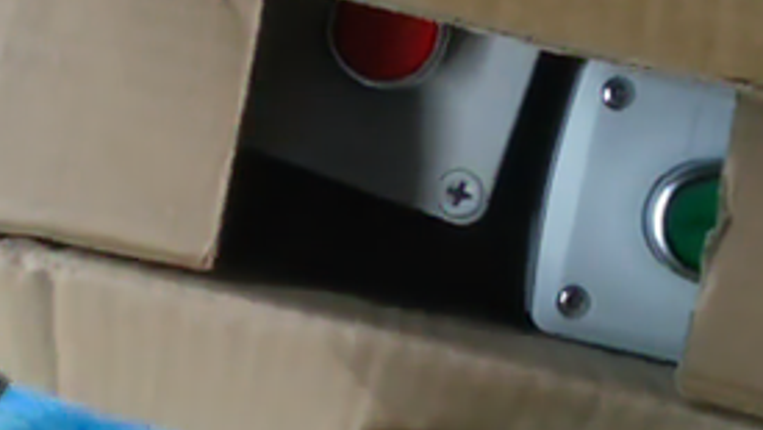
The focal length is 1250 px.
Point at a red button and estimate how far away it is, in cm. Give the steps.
Location: (389, 45)
Edges: (332, 37), (437, 61)
Size in the image = √((437 − 332)² + (61 − 37)²) = 108 px
True size ≈ 2.5 cm
Distance = focal length × true size / size in the image = 1250 × 2.5 / 108 = 28.9 cm
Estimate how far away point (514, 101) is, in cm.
30.1
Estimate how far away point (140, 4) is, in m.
0.244
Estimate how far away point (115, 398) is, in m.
0.255
